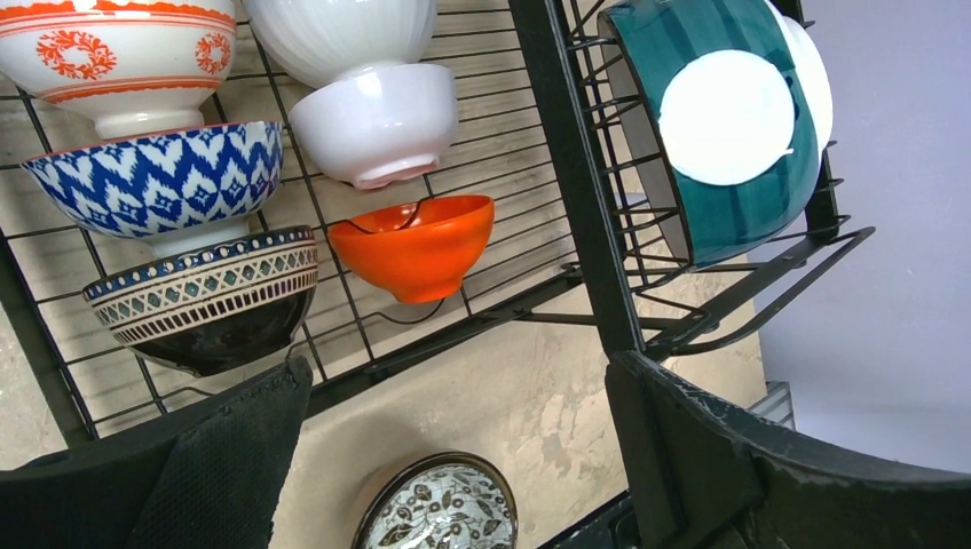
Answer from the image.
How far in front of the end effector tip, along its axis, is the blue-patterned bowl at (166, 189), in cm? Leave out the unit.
9.3

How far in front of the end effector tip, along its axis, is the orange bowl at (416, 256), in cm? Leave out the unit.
12.6

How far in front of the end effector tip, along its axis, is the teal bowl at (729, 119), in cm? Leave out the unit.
6.2

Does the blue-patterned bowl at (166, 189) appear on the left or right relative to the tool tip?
left

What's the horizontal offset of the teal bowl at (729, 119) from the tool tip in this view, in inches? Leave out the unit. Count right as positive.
3.3

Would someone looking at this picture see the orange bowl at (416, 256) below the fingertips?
no

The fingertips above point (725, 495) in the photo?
yes

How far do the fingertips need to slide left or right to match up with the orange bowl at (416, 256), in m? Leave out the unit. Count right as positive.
-0.038

